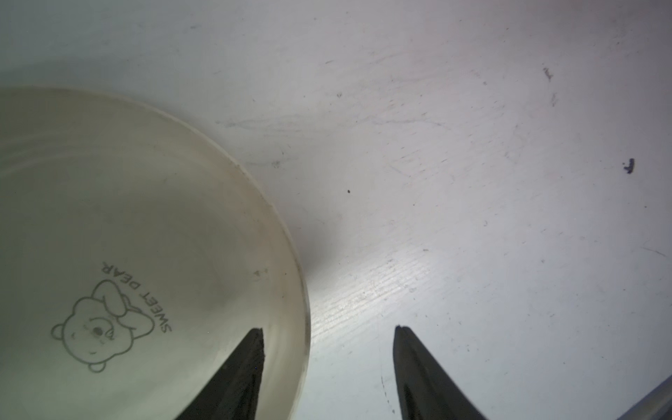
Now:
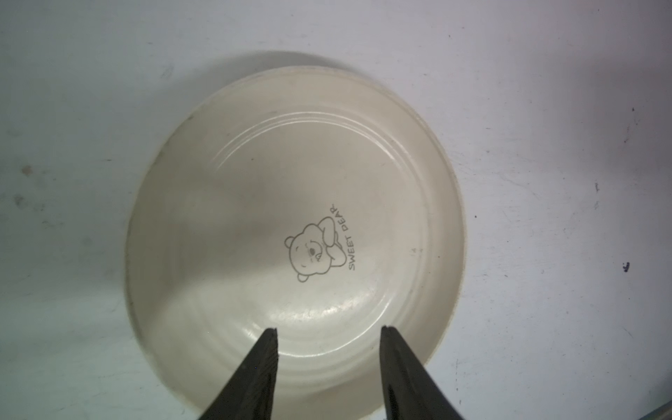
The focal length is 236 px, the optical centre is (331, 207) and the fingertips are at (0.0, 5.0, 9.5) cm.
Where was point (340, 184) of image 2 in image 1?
[105, 232]
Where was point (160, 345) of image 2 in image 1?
out of view
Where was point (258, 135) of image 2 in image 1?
out of view
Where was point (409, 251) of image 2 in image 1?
[251, 277]
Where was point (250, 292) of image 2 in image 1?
[29, 408]
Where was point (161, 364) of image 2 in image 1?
out of view
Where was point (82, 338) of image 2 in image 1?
out of view
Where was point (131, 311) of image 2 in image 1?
out of view
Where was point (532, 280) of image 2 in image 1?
[471, 241]
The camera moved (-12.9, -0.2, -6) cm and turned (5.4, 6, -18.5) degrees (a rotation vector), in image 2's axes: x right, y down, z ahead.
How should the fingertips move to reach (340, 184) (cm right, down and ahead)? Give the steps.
In image 1: (105, 232)
Lens distortion: small
With the camera's turn undone = (105, 232) rotated by (-5.4, -6, 18.5) degrees = (53, 172)
Shift in x = 53 - 340 = -287 px
Pixels from centre = 53 - 331 = -278 px
Depth = (focal length * move right - pixels from centre * move ahead) / shift = (236 * (-12.9) - (-278) * (-6)) / (-287) = (-3044.4 - 1668) / (-287) = -4712.4 / (-287) = 16.4 cm
Right of the camera = (x - centre x) * depth / focal length = (340 - 331) * 16.4 / 236 = 0.6 cm
Down from the camera = (y - centre y) * depth / focal length = (184 - 207) * 16.4 / 236 = -1.6 cm
Offset = (right, down, depth) - fingertips = (0.6, -1.6, 16.4) - (0.0, 5.0, 9.5) = (0.6, -6.6, 6.9) cm
Between the fingers? no
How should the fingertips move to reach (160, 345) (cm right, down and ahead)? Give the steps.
In image 1: out of view, so can't triangulate
Estimated depth ~ 12.4 cm
Right of the camera ~ -9.0 cm
Down from the camera ~ 6.8 cm
Offset = (right, down, depth) - fingertips = (-9.0, 6.8, 12.4) - (0.0, 5.0, 9.5) = (-9.0, 1.8, 2.9) cm
Between the fingers? no
